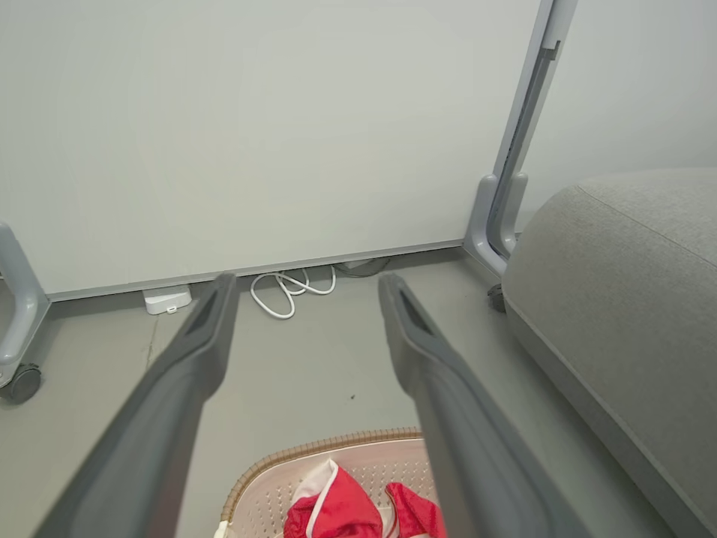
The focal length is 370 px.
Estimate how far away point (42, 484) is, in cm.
48.7
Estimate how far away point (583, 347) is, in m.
0.49
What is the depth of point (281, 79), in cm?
58.3
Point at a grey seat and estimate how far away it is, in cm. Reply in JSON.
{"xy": [652, 278], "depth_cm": 39.9}
